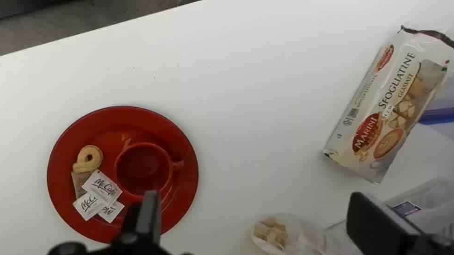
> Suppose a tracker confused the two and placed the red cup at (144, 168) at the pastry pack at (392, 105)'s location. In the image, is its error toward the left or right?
right
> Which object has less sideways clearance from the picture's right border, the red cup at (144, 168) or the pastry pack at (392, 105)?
the pastry pack
